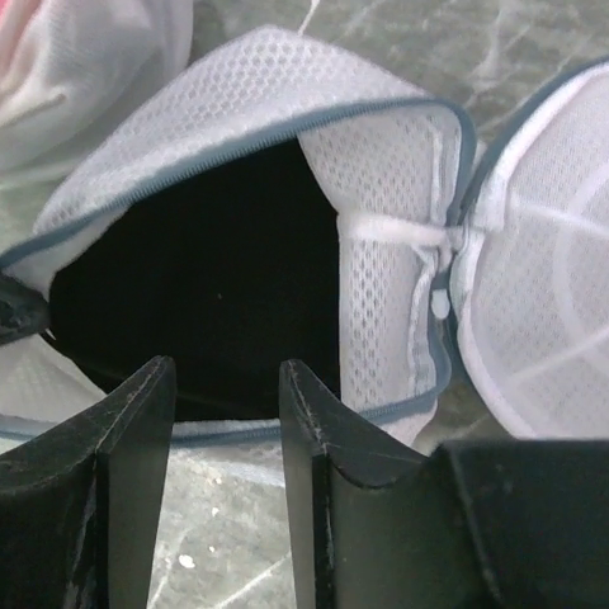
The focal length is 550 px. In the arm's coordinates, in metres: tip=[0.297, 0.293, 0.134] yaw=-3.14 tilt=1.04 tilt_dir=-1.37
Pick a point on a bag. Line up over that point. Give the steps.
Bag: pixel (23, 75)
Going straight down, the gripper lands at: (318, 374)
Offset right in the picture ≈ -0.099 m
Offset up in the picture ≈ 0.119 m
Picture right, in the arm's axes = (cos(yaw), sin(yaw)) = (cos(-3.14), sin(-3.14)) = (-1.000, -0.002)
Picture up, in the arm's axes = (-sin(yaw), cos(yaw)) = (0.002, -1.000)
Move = offset right * picture right + offset up * picture up = -0.099 * (-1.000, -0.002) + 0.119 * (0.002, -1.000) = (0.099, -0.119) m
New position = tip + move = (0.297, 0.293) + (0.099, -0.119) = (0.396, 0.174) m
Distance to move = sqrt(0.099^2 + (-0.119)^2) = 0.155 m
Lined up before moving (within 0.02 m)? 0.155 >= 0.02, so no
